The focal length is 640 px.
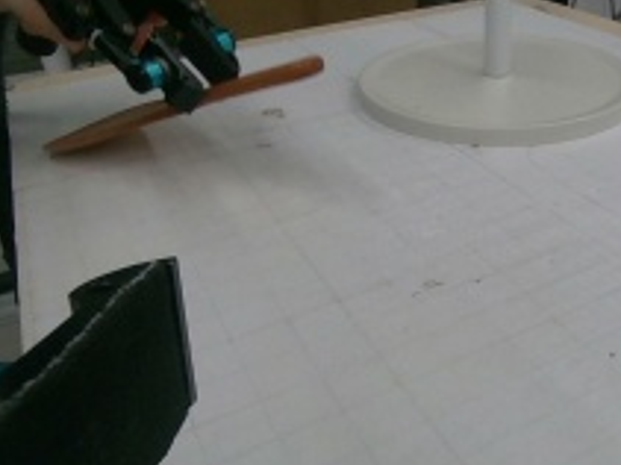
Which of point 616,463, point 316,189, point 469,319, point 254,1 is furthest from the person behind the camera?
point 254,1

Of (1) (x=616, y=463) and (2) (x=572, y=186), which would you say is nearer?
(1) (x=616, y=463)

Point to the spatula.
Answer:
[266,77]

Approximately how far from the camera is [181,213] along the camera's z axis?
1.204 ft

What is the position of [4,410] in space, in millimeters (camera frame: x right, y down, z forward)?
(-26, 15, 59)

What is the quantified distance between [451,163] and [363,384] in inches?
7.33

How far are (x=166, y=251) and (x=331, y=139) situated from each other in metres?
0.146

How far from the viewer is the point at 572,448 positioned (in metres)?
0.196

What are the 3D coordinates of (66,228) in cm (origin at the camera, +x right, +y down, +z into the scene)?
(-12.8, -0.2, 36.9)

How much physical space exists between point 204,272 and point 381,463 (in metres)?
0.143

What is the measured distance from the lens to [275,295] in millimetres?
290

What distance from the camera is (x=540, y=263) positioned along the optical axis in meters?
0.284

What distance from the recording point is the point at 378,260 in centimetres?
30.3

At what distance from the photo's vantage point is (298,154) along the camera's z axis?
16.32 inches

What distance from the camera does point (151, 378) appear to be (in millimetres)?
84

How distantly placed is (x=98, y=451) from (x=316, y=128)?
0.390m

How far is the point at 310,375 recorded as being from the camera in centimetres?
24.4

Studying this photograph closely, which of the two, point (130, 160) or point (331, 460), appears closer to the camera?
point (331, 460)
